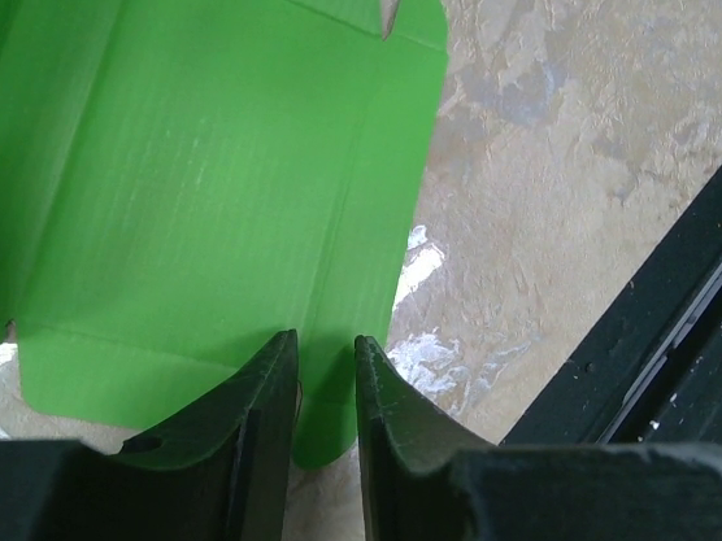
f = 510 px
larger camera distance the spot at (x=91, y=247) or the spot at (x=226, y=509):
the spot at (x=91, y=247)
farther of the spot at (x=586, y=331) and the spot at (x=261, y=26):
the spot at (x=586, y=331)
the spot at (x=91, y=247) ↔ the spot at (x=261, y=26) distance:
8.5cm
distant one of the spot at (x=490, y=11), the spot at (x=159, y=241):
the spot at (x=490, y=11)
the spot at (x=82, y=396) distance from lens:
13.4cm
